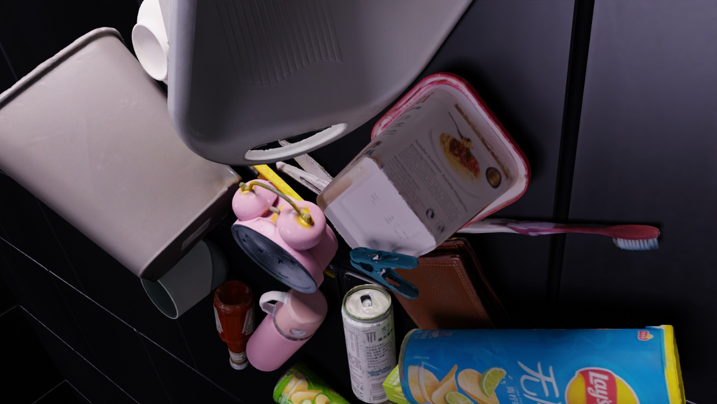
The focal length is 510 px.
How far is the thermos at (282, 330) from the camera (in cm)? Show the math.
Edge pixels: (274, 290), (274, 370)
Real span parallel to the image plane ≈ 11.0 cm
Span in pixels = 370 − 290 = 80 px
Depth = focal length × real span ÷ span in pixels = 510 × 11.0 ÷ 80 = 70.1 cm
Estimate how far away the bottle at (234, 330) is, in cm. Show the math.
Edge pixels: (232, 280), (237, 370)
Real span parallel to the image plane ≈ 14.5 cm
Span in pixels = √((237 − 232)² + (370 − 280)²) = 90 px
Depth = focal length × real span ÷ span in pixels = 510 × 14.5 ÷ 90 = 82.2 cm
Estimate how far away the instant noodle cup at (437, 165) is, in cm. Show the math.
Edge pixels: (345, 242), (498, 120)
Real span parallel to the image plane ≈ 14.7 cm
Span in pixels = √((498 − 345)² + (242 − 120)²) = 196 px
Depth = focal length × real span ÷ span in pixels = 510 × 14.7 ÷ 196 = 38.2 cm
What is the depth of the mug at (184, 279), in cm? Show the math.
Edge pixels: (152, 303), (225, 256)
Real span parallel to the image plane ≈ 12.9 cm
Span in pixels = √((225 − 152)² + (303 − 256)²) = 87 px
Depth = focal length × real span ÷ span in pixels = 510 × 12.9 ÷ 87 = 75.6 cm
